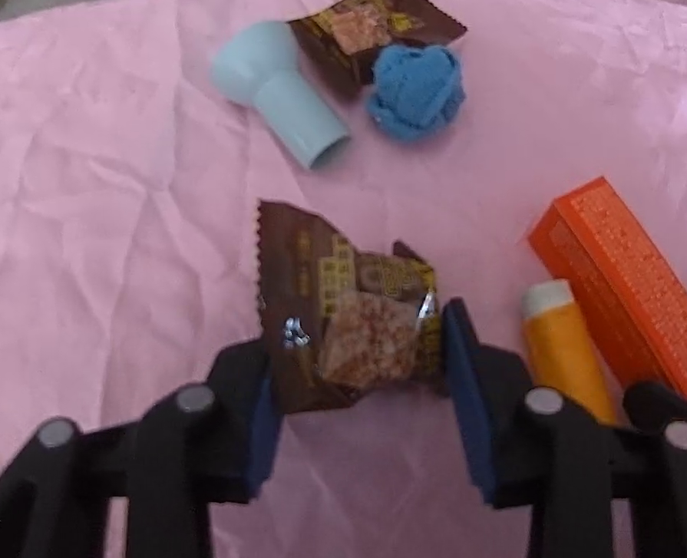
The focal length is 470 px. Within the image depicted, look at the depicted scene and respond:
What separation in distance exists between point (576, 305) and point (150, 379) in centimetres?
12.1

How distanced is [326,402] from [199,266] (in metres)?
0.059

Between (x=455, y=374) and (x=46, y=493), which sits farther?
(x=455, y=374)

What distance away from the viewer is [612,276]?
0.116m

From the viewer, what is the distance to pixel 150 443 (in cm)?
7.1

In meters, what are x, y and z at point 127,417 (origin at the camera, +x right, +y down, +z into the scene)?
(-0.058, 0.039, 0.115)

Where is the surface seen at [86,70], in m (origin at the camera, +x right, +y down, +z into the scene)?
(-0.108, -0.081, 0.161)

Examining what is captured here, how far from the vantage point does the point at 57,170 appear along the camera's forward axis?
142mm

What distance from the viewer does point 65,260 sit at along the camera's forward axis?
130 mm

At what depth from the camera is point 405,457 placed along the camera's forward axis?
4.59 inches

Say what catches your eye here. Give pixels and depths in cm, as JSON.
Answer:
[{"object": "grey vase", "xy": [277, 92], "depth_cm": 13.9}, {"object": "blue yarn ball", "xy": [415, 92], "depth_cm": 13.4}, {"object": "brown snack wrapper", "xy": [346, 322], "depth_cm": 10.2}, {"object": "pink table", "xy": [16, 215], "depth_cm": 13.4}]

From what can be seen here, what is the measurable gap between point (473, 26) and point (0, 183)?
20.9 centimetres

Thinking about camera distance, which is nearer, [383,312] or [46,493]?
[46,493]

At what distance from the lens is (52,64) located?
0.161 meters

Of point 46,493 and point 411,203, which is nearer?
point 46,493

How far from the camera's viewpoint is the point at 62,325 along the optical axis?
122 mm

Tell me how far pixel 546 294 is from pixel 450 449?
50 millimetres

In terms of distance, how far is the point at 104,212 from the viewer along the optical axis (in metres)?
0.138
